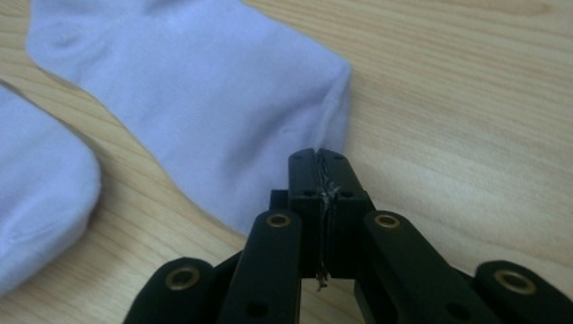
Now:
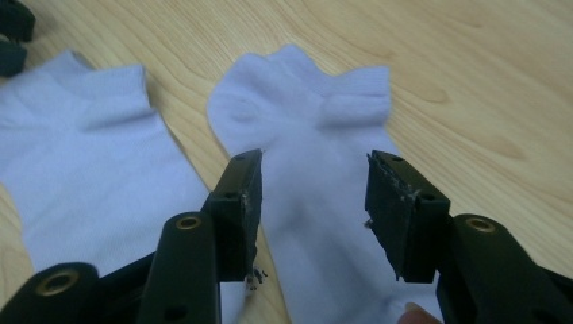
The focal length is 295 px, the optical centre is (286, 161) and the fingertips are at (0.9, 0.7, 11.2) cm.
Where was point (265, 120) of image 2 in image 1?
[91, 32]
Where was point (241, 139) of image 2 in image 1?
[72, 61]
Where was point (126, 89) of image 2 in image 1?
out of view
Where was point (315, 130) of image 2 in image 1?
[145, 16]
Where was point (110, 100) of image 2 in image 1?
out of view
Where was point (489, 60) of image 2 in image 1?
out of view
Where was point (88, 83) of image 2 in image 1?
out of view
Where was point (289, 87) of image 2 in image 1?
out of view
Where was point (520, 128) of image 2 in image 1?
out of view
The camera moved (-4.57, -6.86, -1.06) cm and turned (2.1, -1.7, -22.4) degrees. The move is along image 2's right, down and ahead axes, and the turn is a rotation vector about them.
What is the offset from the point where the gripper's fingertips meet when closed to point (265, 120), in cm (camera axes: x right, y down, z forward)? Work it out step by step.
In image 1: (91, 32)
Lens distortion: small
Without the rotation = (91, 32) rotated by (-2.1, 1.7, 22.4) degrees = (166, -14)
Disparity in y = -14 - 120 = -134 px
Pixels from centre = -14 - 161 = -175 px
Depth = (focal length · move down - pixels from centre · move ahead) / disparity = (295 · (-6.86) - (-175) · (-1.06)) / (-134) = (-2023.7 - 185.5) / (-134) = -2209.2 / (-134) = 16.5 cm
Right of the camera = (x - centre x) · depth / focal length = (265 - 286) · 16.5 / 295 = -1.2 cm
Down from the camera = (y - centre y) · depth / focal length = (120 - 161) · 16.5 / 295 = -2.3 cm
From the fingertips = (right, down, depth) - fingertips = (-1.2, -2.3, 16.5) - (0.9, 0.7, 11.2) = (-2.1, -3.0, 5.3) cm
Would closing now pinch that exact spot? no
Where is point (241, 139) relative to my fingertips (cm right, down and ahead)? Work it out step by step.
In image 1: (72, 61)
Lens distortion: small
Without the rotation = (72, 61) rotated by (-2.1, 1.7, 22.4) degrees = (138, 5)
Disparity in y = 5 - 139 = -134 px
Pixels from centre = 5 - 161 = -156 px
Depth = (focal length · move down - pixels from centre · move ahead) / disparity = (295 · (-6.86) - (-156) · (-1.06)) / (-134) = (-2023.7 - 165.36) / (-134) = -2189.06 / (-134) = 16.3 cm
Right of the camera = (x - centre x) · depth / focal length = (241 - 286) · 16.3 / 295 = -2.5 cm
Down from the camera = (y - centre y) · depth / focal length = (139 - 161) · 16.3 / 295 = -1.2 cm
From the fingertips = (right, down, depth) - fingertips = (-2.5, -1.2, 16.3) - (0.9, 0.7, 11.2) = (-3.4, -1.9, 5.1) cm
Would closing now pinch that exact spot? no
